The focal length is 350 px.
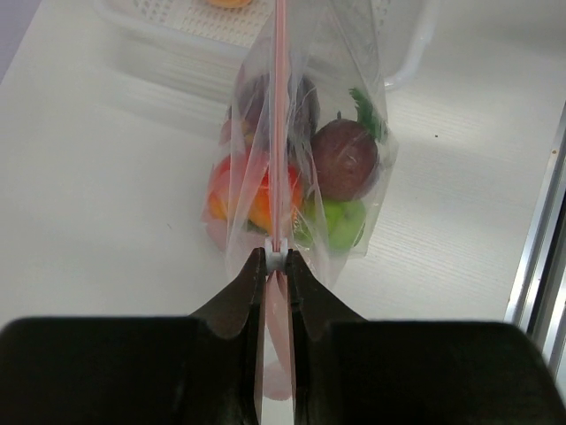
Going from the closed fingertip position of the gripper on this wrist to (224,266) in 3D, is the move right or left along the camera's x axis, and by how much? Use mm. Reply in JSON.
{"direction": "left", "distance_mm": 69}

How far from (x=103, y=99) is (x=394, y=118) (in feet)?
1.234

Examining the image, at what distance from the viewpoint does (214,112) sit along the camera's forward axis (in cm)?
43.4

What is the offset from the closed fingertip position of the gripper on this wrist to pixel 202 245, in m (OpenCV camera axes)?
(-0.095, 0.016, 0.262)

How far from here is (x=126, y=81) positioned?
0.454 meters

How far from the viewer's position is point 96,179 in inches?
17.25

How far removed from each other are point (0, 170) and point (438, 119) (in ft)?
1.850

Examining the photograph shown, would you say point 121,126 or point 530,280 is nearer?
point 530,280

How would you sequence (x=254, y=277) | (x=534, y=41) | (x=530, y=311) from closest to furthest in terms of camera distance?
(x=254, y=277)
(x=530, y=311)
(x=534, y=41)

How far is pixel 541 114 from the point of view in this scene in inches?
15.67

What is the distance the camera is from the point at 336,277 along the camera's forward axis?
1.239ft

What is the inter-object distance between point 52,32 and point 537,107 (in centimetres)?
63.8

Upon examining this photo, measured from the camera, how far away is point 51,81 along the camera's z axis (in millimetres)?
465

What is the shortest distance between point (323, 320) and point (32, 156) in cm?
51.8

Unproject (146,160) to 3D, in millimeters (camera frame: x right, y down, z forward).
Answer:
(-175, -70, 435)

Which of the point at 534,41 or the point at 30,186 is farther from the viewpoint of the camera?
the point at 30,186

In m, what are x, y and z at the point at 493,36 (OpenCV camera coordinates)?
(0.256, -0.218, 0.416)

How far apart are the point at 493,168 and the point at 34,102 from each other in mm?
594

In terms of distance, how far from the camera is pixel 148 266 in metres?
0.415

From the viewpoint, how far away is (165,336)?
0.112 feet

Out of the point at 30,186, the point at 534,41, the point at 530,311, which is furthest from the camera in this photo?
the point at 30,186

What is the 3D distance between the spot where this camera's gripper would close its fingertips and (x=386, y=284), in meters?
0.268

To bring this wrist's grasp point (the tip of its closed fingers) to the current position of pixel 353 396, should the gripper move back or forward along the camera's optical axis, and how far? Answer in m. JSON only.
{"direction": "back", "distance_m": 0.114}

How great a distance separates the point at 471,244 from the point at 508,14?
289 mm

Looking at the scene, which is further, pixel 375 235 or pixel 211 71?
pixel 211 71

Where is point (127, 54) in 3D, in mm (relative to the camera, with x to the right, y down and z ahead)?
(-211, -217, 459)

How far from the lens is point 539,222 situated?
38.1 centimetres
